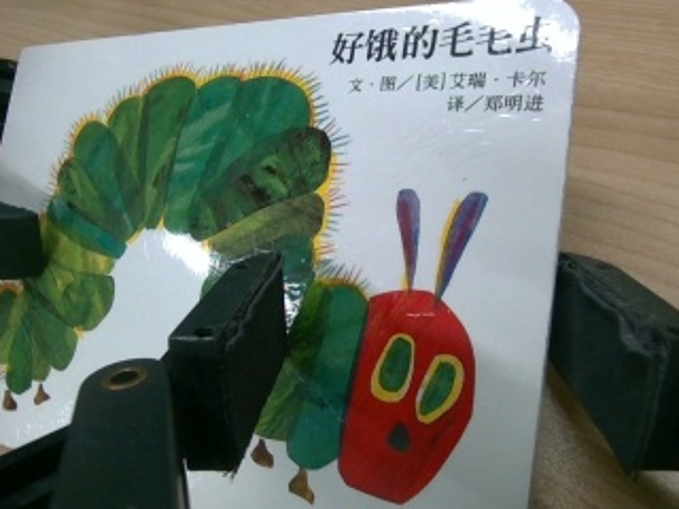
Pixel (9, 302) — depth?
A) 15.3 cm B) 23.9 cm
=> A
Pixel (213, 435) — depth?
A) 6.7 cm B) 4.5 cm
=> A
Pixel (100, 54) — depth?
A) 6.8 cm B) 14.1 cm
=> B
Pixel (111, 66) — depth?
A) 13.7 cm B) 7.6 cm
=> A
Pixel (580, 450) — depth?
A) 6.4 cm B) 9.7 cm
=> B
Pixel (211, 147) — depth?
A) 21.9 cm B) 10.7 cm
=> B
